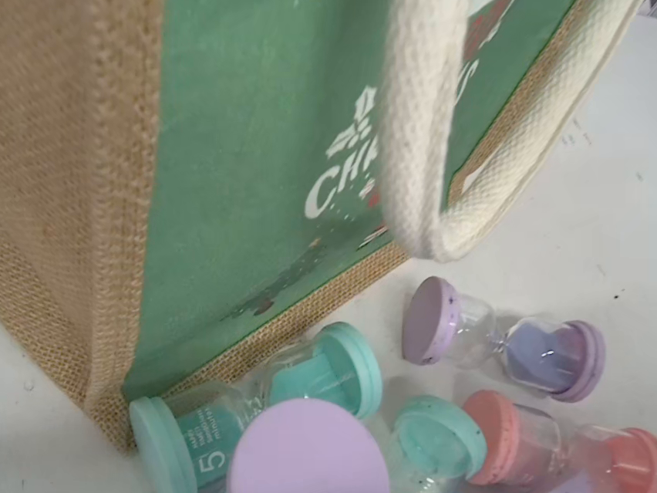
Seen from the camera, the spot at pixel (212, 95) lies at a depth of 9.8 cm.
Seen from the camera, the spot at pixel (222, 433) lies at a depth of 20.0 cm.
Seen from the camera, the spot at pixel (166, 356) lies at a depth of 19.0 cm.
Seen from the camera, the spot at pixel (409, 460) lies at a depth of 25.1 cm.
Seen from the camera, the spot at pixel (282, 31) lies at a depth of 9.9 cm.
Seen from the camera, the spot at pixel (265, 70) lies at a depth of 10.3 cm.
